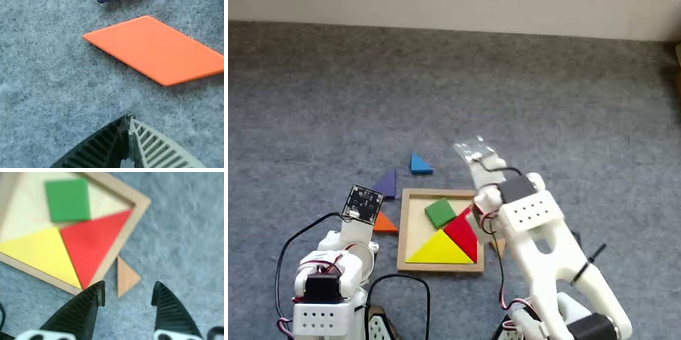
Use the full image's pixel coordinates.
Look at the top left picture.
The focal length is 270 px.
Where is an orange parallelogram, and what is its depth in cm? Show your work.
Location: (160, 49)
Endpoints: (146, 76), (173, 28)
Span in the image = sqrt((173 - 146)**2 + (76 - 28)**2) = 55 px
True span ~ 2.5 cm
Depth = focal length * true span / span in the image = 270 * 2.5 / 55 = 12.3 cm
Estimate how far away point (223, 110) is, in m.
0.127
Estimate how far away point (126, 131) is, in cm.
11.7
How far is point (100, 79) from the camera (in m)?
0.137
